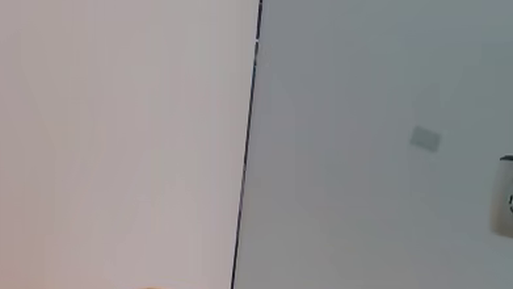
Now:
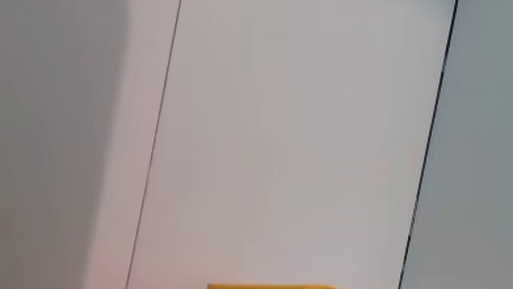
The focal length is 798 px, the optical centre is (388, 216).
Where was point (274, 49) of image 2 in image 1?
[58, 19]
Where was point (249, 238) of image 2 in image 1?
[55, 243]
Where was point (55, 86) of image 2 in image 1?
out of view
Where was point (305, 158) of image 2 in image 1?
[110, 141]
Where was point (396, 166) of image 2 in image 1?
[217, 132]
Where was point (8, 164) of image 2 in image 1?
out of view
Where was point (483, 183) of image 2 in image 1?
[313, 143]
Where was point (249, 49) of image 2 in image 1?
[26, 23]
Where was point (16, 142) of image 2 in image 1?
out of view
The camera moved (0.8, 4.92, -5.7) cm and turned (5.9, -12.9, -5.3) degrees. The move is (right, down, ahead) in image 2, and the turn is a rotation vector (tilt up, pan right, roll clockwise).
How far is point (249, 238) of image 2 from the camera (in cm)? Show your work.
In image 1: (55, 243)
Lens distortion: small
With the camera's turn undone = (55, 243) rotated by (-5.9, 12.9, 5.3) degrees = (245, 300)
Parallax in y = 300 − 238 = 62 px
Pixels from centre = 300 − 216 = 84 px
Depth = (focal length × move down − pixels from centre × move ahead) / parallax = (798 × 4.92 − 84 × (-5.7)) / 62 = (3926.16 − (-478.8)) / 62 = 4404.96 / 62 = 71.0 cm
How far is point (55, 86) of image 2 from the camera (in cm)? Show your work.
In image 1: out of view, so can't triangulate
Estimated depth ≈ 52.2 cm
